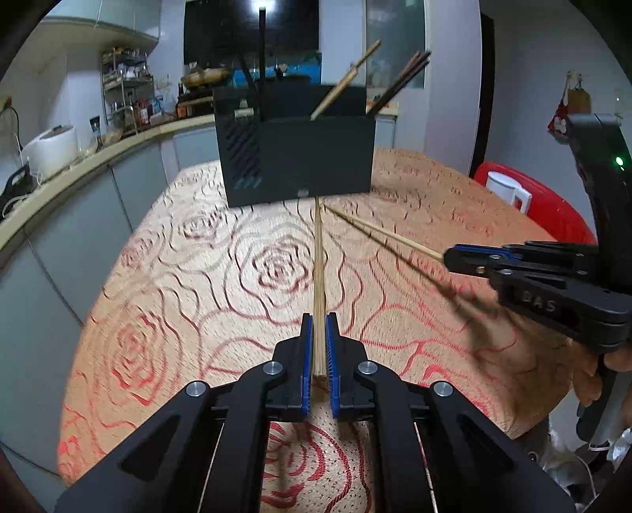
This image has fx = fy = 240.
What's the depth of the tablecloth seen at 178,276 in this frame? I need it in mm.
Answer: 205 mm
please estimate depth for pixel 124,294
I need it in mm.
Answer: 183 mm
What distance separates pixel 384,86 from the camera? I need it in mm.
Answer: 1092 mm
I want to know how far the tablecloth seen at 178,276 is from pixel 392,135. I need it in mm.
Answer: 1239 mm
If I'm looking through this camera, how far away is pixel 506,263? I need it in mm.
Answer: 112 mm
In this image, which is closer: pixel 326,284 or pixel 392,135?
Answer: pixel 326,284
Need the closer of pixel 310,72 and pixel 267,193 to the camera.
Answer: pixel 267,193
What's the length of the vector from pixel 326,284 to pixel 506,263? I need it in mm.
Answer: 137 mm
